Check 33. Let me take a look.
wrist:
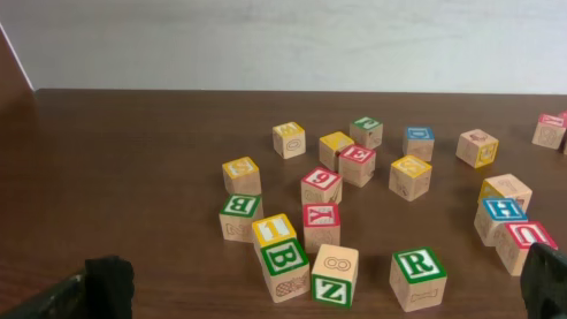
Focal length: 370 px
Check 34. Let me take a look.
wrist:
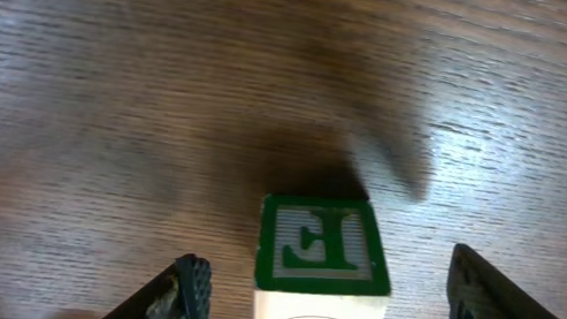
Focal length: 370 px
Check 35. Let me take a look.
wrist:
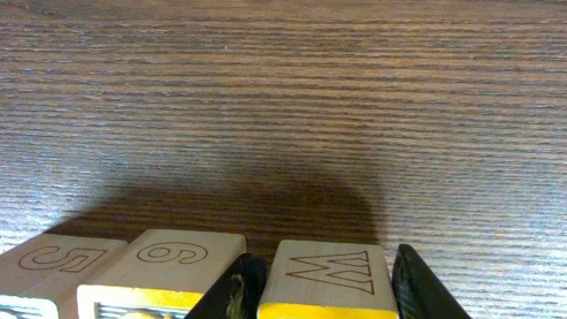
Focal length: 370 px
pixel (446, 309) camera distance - 6.3 cm
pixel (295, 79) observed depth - 10.0 cm
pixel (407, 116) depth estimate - 9.7 cm
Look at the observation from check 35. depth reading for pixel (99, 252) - 10.9 cm
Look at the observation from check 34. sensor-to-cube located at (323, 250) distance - 8.8 cm
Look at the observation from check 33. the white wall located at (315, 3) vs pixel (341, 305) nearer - Pixel (341, 305)
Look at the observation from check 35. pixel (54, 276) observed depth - 9.9 cm
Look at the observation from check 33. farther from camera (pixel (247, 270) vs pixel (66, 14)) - Pixel (66, 14)
